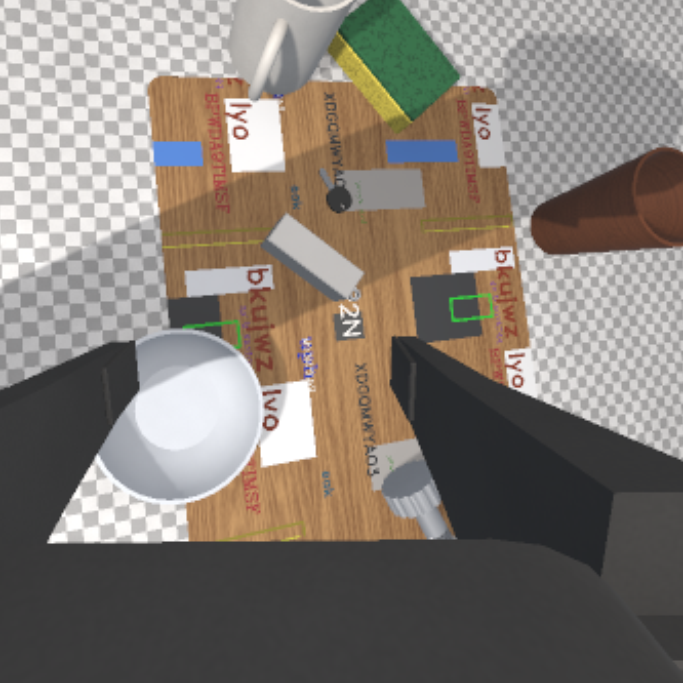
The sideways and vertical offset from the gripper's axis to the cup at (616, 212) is 26.1 cm to the right and 3.9 cm up.
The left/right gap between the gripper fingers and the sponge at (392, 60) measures 9.5 cm to the right.
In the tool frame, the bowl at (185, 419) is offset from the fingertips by 7.1 cm to the left, 11.5 cm down and 17.4 cm forward.
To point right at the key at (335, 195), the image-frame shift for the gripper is up.
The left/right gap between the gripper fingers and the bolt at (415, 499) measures 10.4 cm to the right.
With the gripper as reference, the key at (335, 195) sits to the right.
